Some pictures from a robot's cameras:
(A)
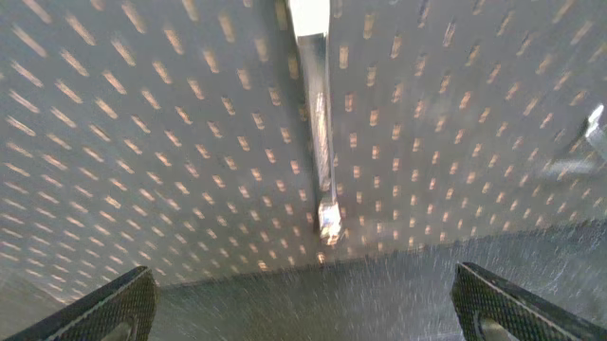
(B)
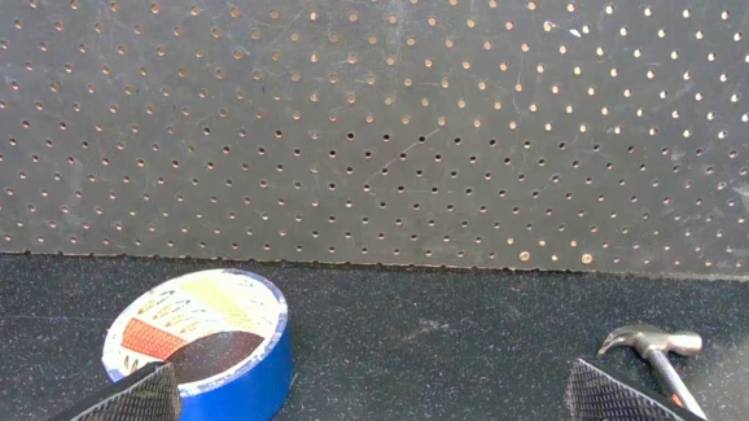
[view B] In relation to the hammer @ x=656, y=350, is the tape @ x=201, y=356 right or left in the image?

left

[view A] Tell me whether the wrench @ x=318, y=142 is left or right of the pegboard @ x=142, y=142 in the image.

right

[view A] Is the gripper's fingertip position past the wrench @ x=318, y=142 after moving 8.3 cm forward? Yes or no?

no

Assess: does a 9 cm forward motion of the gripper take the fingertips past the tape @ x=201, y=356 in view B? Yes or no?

no

